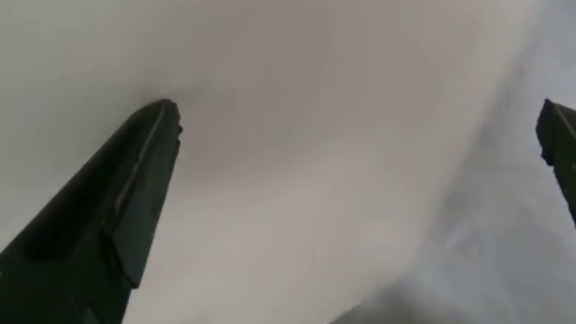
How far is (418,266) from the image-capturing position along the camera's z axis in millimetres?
654

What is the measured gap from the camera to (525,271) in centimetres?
58.3

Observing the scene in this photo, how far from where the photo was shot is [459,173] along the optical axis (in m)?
0.633

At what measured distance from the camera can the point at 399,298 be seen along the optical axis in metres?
0.666

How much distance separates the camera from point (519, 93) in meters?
0.600

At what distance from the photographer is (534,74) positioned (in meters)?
0.592

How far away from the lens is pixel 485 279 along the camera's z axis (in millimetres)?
608
